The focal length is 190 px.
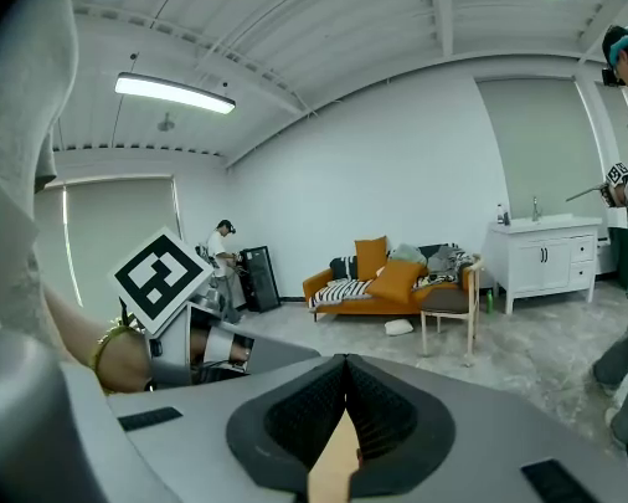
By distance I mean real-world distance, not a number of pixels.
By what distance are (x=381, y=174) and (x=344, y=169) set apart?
0.486 m

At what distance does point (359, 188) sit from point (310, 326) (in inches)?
68.74

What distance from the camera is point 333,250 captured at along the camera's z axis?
2.506m

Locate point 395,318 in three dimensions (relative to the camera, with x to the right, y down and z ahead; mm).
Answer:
(823, 692, 1720)

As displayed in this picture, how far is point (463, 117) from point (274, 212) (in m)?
2.811

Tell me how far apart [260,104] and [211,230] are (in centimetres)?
209.4

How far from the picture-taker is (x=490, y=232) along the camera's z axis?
1379 mm

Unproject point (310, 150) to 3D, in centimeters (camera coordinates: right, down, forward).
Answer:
(-7.4, -139.2, 245.5)

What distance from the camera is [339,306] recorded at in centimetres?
181.5

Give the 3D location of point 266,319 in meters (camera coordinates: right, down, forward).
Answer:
(-0.713, 0.979, 2.620)

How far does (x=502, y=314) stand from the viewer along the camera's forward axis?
1091 mm

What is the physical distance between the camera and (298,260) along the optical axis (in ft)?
9.408

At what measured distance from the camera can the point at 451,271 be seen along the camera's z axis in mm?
1410

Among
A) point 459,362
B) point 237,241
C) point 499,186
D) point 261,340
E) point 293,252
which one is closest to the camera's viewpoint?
point 261,340

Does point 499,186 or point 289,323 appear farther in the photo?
point 289,323

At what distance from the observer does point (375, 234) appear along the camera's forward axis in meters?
2.143

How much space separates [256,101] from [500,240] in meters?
3.173

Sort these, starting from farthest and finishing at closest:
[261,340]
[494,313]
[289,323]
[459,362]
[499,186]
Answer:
[289,323]
[499,186]
[494,313]
[459,362]
[261,340]

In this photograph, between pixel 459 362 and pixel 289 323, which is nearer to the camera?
pixel 459 362

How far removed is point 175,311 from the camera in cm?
11.0

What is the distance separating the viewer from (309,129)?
2.415 m

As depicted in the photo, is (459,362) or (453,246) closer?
(459,362)

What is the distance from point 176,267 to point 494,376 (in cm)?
141.9
